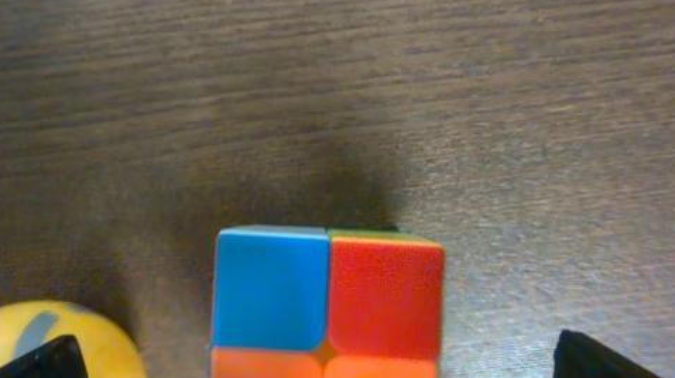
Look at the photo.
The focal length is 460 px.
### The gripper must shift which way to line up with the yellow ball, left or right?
left

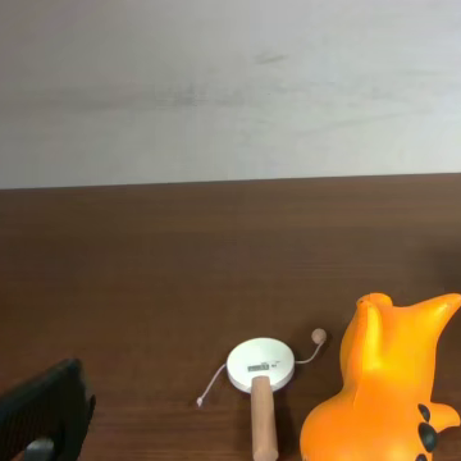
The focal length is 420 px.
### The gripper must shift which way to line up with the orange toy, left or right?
right

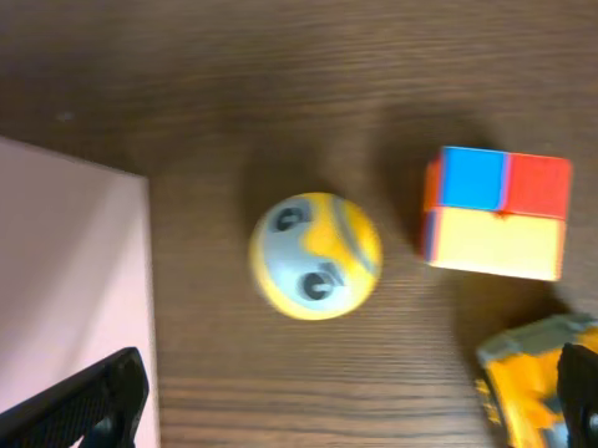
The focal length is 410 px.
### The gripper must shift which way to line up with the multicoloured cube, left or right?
right

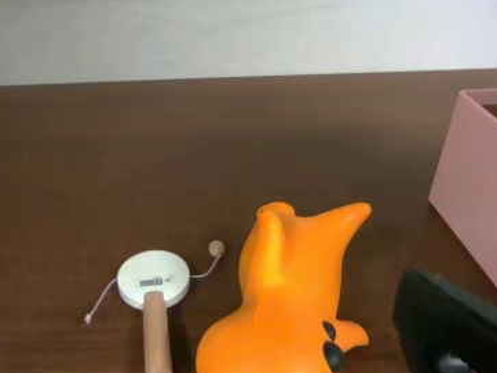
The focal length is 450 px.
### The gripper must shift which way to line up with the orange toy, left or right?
right

